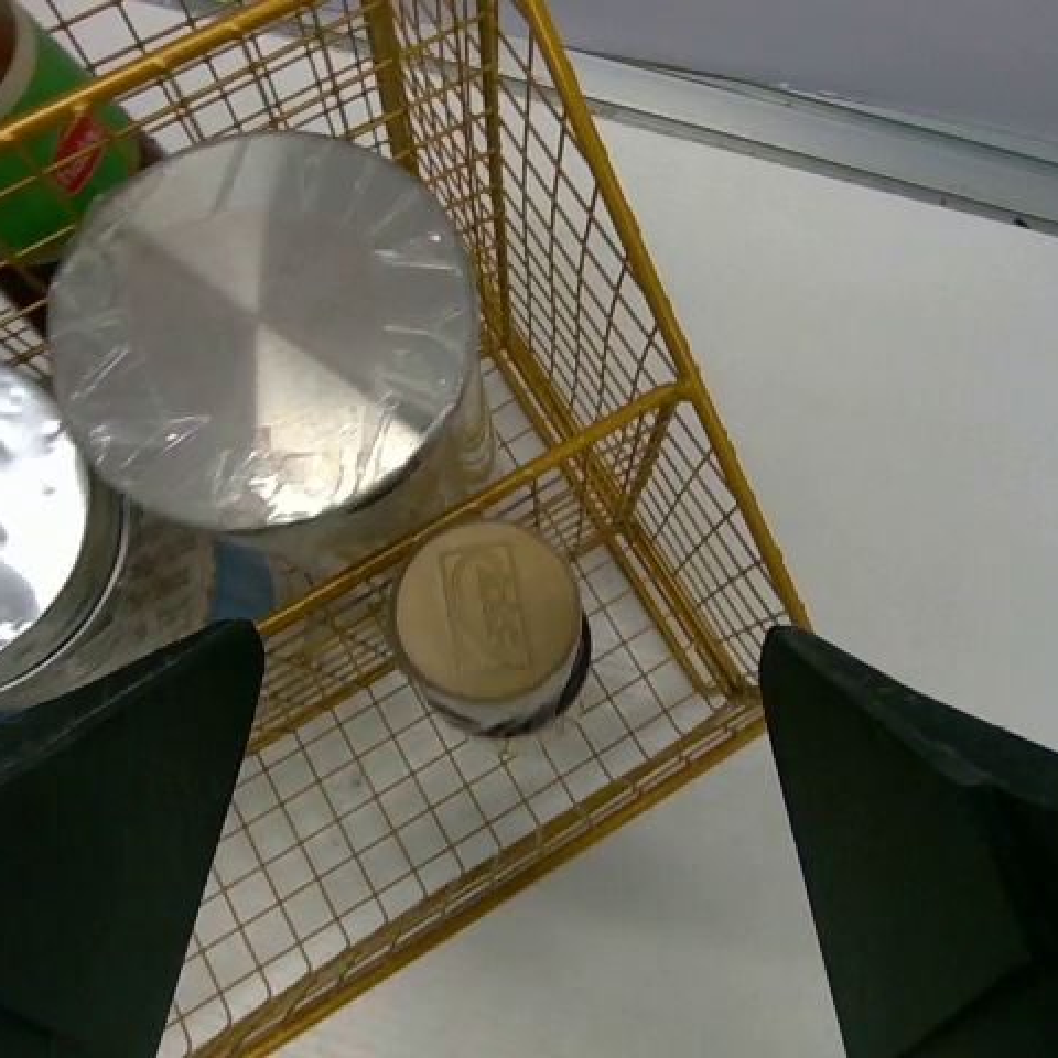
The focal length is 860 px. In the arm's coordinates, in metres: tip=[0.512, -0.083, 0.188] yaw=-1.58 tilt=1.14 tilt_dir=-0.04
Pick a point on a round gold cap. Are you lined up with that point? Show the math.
Round gold cap: at (486, 596)
Going straight down, the gripper lands at: (509, 641)
Offset right in the image ≈ -0.004 m
Offset up in the image ≈ 0.004 m
Image right, in the arm's axes = (cos(yaw), sin(yaw)) = (cos(-1.58), sin(-1.58)) = (-0.009, -1.000)
Image up, in the arm's axes = (-sin(yaw), cos(yaw)) = (1.000, -0.009)
Move = offset right * image right + offset up * image up = -0.004 * (-0.009, -1.000) + 0.004 * (1.000, -0.009) = (0.004, 0.004) m
Goal = tip + move = (0.512, -0.083) + (0.004, 0.004) = (0.516, -0.079) m
Distance to move = sqrt(0.004^2 + 0.004^2) = 0.006 m
Lined up (within 0.02 m)? 0.006 < 0.02, so yes
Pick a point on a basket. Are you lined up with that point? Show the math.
Basket: at (382, 827)
Going straight down, the gripper lands at: (509, 641)
Offset right in the image ≈ -0.039 m
Offset up in the image ≈ -0.041 m
Image right, in the arm's axes = (cos(yaw), sin(yaw)) = (cos(-1.58), sin(-1.58)) = (-0.009, -1.000)
Image up, in the arm's axes = (-sin(yaw), cos(yaw)) = (1.000, -0.009)
Move = offset right * image right + offset up * image up = -0.039 * (-0.009, -1.000) + (-0.041) * (1.000, -0.009) = (-0.041, 0.039) m
Goal = tip + move = (0.512, -0.083) + (-0.041, 0.039) = (0.471, -0.044) m
Distance to move = sqrt((-0.041)^2 + 0.039^2) = 0.057 m
Lined up (within 0.02 m)? 0.057 >= 0.02, so no
